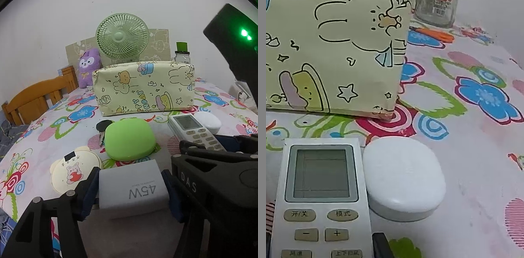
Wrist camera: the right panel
true distance the spot at (430, 240) to the remote at (323, 249) ... 6.1 centimeters.
true distance the spot at (362, 108) to the patterned box at (275, 45) ... 7.5 centimeters.
true distance the spot at (471, 205) to the spot at (359, 237) ... 8.2 centimeters.
true distance the spot at (271, 124) to the spot at (288, 87) ... 3.0 centimeters.
